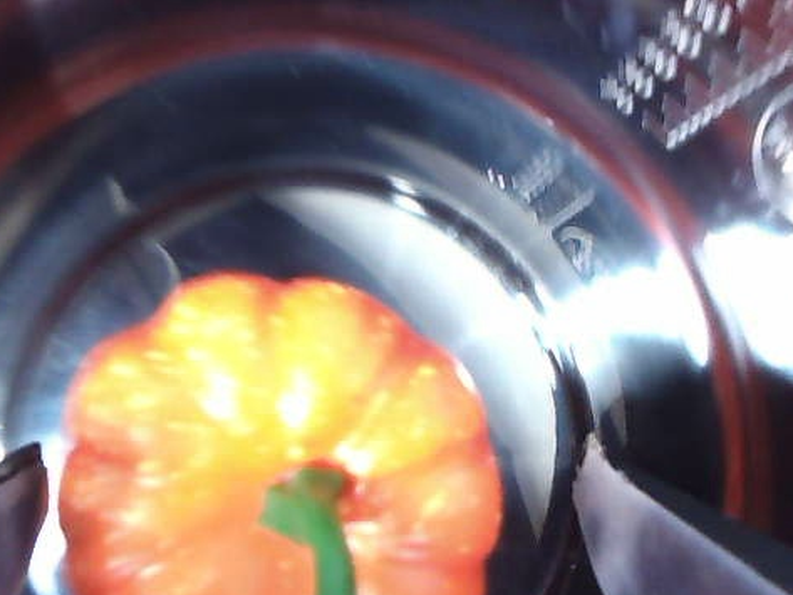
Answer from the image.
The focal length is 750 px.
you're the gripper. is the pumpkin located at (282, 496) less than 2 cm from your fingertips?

no

